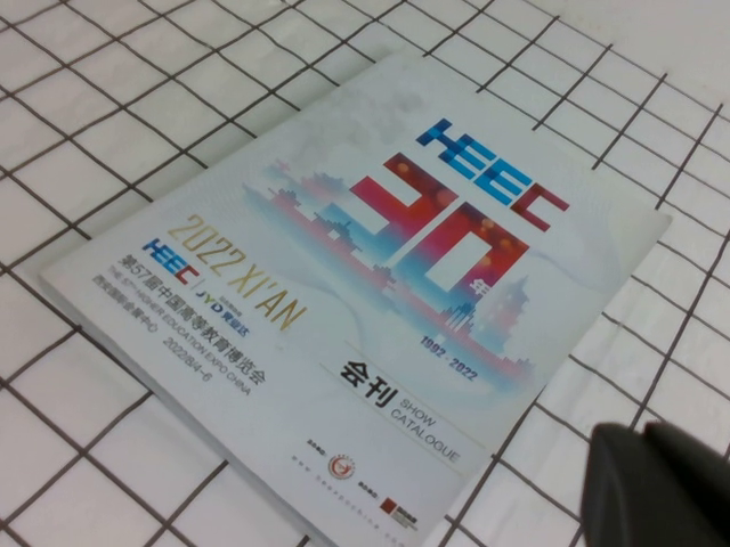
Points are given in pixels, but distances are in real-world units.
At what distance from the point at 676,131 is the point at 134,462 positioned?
0.434 m

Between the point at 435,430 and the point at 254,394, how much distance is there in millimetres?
84

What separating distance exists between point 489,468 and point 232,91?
0.910 ft

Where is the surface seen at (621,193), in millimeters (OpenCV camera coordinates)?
(163, -60, 438)

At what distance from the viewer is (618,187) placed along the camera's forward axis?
0.464m

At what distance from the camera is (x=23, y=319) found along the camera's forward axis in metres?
0.325

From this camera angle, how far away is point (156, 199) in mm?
362

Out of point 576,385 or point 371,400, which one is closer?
point 371,400

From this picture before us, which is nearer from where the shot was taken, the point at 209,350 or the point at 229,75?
the point at 209,350

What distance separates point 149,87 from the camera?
0.427 metres

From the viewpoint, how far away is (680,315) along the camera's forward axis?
0.411 meters

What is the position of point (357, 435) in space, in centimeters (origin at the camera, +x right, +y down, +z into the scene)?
(-0.2, 6.6, 31.0)

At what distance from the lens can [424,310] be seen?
356mm

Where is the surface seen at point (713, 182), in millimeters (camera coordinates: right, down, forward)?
(244, -74, 486)

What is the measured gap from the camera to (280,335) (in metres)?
0.330

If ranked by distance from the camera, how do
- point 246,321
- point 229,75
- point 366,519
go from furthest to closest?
point 229,75
point 246,321
point 366,519

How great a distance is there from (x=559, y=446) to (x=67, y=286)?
24.8 cm

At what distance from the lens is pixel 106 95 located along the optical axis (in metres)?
0.415

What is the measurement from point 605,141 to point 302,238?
24.8 centimetres

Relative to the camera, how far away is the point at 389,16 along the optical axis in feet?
1.704

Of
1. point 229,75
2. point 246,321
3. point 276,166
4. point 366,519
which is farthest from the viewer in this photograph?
point 229,75

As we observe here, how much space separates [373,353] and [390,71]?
0.721ft

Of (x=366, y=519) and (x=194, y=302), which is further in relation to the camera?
(x=194, y=302)
